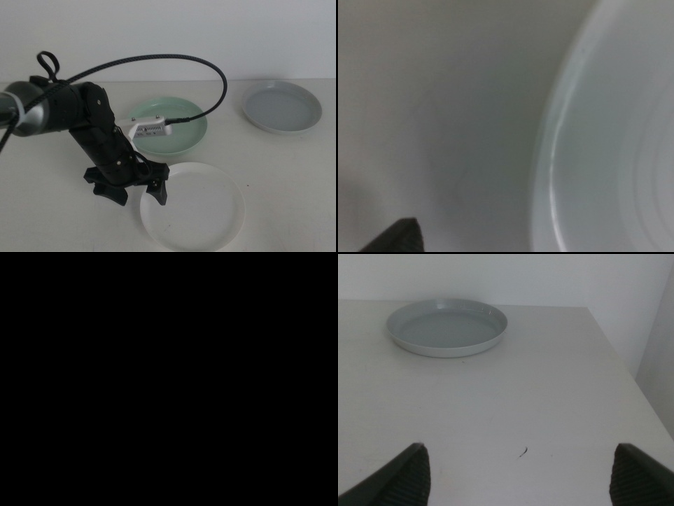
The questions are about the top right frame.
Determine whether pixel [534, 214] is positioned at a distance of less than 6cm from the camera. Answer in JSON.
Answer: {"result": false}
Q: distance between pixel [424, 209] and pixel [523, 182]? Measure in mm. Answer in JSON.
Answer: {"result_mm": 30}
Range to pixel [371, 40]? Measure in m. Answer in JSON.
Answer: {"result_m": 0.109}
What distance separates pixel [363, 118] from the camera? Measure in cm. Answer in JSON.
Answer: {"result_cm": 11.3}
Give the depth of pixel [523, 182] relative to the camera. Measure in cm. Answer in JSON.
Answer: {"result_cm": 13.2}
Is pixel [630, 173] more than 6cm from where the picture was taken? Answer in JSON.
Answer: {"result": true}
